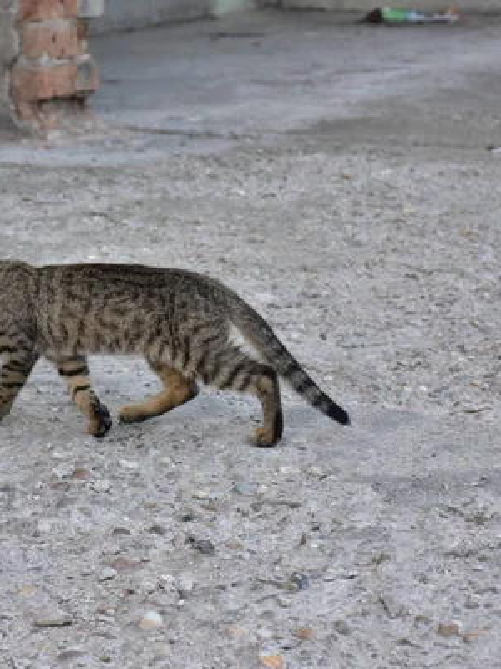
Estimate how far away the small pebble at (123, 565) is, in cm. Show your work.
Opposite edges: (110, 565), (141, 561)
Real size ≈ 8.1 cm
Size in pixels = √((141 − 110)² + (565 − 561)²) = 31 px
Focal length ≈ 1320 px
Depth = focal length × real size / size in pixels = 1320 × 8.1 / 31 = 344.9 cm
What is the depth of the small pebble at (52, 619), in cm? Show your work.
Opposite edges: (33, 620), (72, 617)
Real size ≈ 9.7 cm
Size in pixels = √((72 − 33)² + (620 − 617)²) = 39 px
Depth = focal length × real size / size in pixels = 1320 × 9.7 / 39 = 328.3 cm
